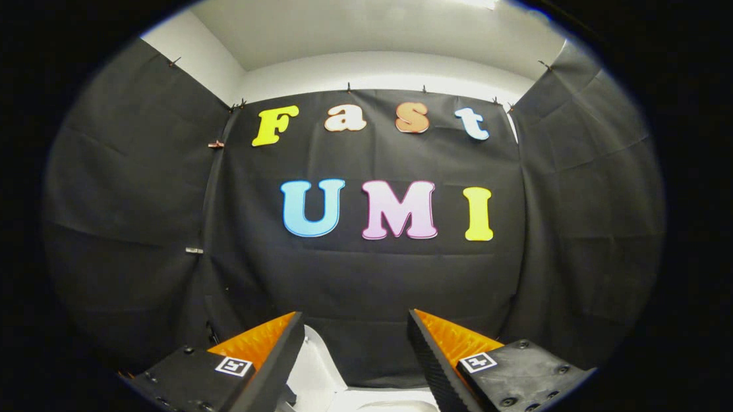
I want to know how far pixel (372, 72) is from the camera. 1326 millimetres
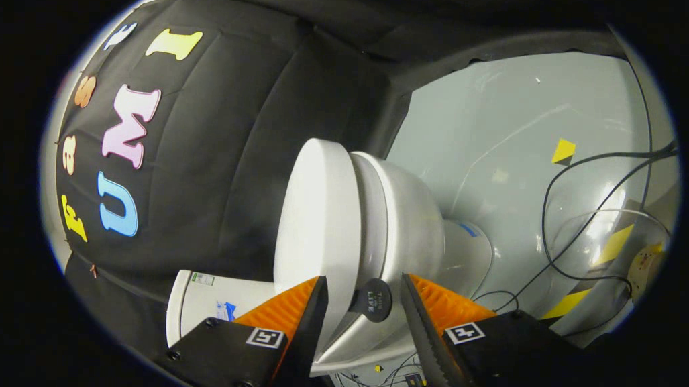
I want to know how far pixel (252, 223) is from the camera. 913 millimetres
